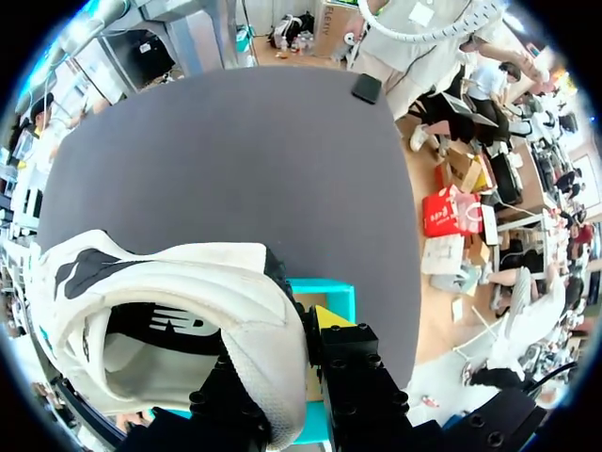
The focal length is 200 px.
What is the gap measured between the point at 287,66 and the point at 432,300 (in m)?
1.606

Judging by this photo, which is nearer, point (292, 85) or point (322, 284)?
point (322, 284)

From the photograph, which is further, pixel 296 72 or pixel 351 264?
pixel 296 72

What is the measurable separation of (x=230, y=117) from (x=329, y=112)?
0.260 metres

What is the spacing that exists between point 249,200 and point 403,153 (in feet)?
1.357

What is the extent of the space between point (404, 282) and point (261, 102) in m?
0.577

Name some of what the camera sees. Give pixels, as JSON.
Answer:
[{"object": "white sneaker", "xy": [161, 302]}]

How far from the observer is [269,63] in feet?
4.713

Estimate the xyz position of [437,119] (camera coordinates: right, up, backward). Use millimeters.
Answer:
(1013, 816, -1023)

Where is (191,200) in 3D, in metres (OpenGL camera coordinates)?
(-0.238, 0.067, -0.389)

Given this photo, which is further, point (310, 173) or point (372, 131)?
point (372, 131)

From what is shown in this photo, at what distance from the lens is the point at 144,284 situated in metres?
0.066

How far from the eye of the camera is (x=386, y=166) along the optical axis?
0.444 m

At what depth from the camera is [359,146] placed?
0.447 m

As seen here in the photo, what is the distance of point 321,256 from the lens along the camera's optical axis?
392 mm

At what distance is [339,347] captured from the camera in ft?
0.229

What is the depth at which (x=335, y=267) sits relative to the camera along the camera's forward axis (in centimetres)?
39.0

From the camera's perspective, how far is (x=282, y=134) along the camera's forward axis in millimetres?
435
